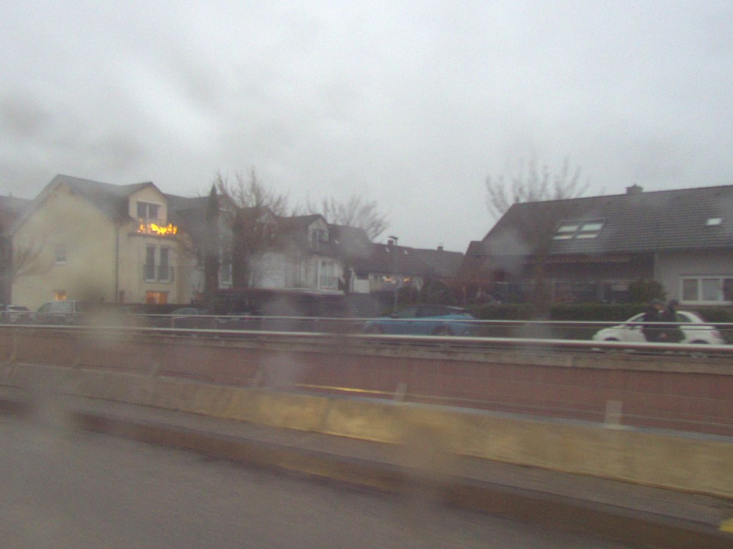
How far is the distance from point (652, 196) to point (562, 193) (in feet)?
78.9

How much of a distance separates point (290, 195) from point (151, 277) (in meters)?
10.4

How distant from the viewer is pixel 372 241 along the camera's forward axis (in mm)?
19197

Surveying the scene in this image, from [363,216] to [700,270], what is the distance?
2027cm

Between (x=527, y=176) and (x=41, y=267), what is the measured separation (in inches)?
1361

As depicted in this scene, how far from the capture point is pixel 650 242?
3209 centimetres

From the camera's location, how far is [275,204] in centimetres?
3620

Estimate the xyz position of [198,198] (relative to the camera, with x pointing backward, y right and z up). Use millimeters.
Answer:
(-38760, -10483, 4612)

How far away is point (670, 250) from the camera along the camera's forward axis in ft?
103

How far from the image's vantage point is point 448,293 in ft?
108

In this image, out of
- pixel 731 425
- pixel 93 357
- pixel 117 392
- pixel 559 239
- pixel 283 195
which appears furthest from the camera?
pixel 283 195

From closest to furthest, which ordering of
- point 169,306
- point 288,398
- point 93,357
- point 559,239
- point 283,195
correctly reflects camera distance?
point 93,357
point 559,239
point 288,398
point 169,306
point 283,195

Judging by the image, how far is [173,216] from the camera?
141 ft

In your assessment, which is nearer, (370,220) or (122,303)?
(370,220)

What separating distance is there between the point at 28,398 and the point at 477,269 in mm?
27722

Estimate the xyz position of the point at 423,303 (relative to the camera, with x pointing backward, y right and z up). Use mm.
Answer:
(-30228, 2662, -1342)

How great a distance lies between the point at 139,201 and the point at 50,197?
647cm

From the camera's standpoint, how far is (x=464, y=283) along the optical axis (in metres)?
34.4

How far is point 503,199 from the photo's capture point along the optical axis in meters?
16.8

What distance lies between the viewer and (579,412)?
43.8ft

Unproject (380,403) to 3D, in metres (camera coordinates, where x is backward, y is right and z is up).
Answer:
(-16.07, 0.33, -3.22)

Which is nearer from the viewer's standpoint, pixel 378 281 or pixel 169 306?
pixel 169 306

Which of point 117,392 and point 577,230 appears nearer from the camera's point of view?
point 117,392
